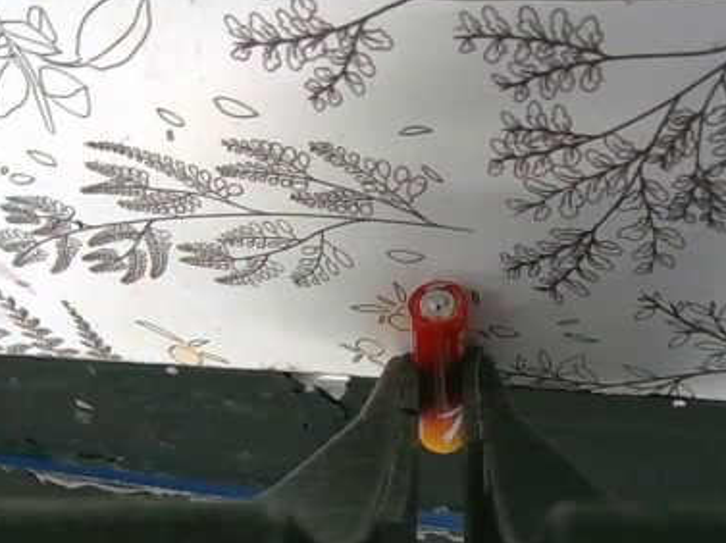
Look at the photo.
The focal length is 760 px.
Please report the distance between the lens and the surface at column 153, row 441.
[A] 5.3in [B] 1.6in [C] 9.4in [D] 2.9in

C

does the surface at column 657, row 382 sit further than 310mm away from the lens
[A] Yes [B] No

B

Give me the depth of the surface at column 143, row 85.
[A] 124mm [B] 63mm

A

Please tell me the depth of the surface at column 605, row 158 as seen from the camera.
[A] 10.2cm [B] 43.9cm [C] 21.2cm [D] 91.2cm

A

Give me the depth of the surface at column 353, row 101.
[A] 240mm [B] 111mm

B

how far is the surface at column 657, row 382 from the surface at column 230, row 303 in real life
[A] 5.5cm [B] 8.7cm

B

